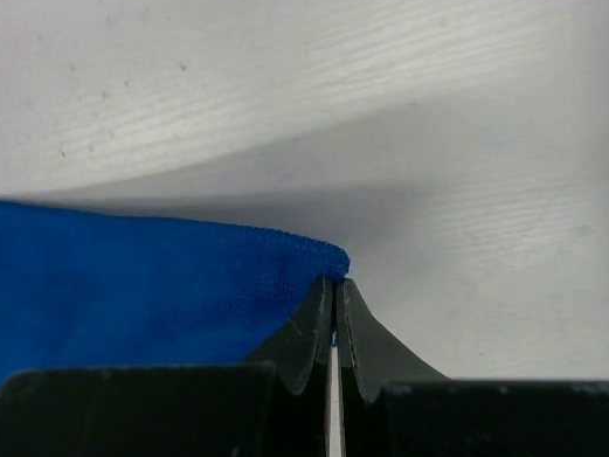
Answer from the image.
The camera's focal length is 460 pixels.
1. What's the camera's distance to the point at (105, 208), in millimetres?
It's about 253 millimetres away.
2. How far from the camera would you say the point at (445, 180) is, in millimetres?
Roughly 218 millimetres from the viewpoint.
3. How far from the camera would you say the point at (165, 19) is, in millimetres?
222 millimetres from the camera.
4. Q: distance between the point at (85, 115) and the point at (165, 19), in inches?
Roughly 2.5 inches.
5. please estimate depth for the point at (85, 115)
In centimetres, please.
24.1 centimetres.
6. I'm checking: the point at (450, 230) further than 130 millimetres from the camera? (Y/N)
Y
